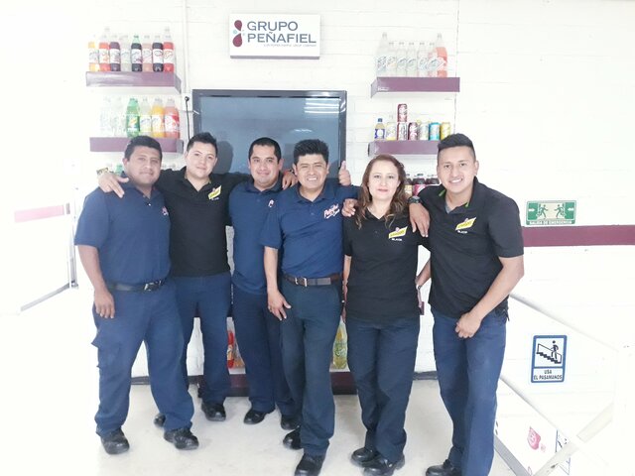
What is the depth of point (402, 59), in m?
3.256
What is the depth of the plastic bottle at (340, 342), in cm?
359.6
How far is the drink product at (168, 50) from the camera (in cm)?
325.2
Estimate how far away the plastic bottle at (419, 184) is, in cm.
346.6
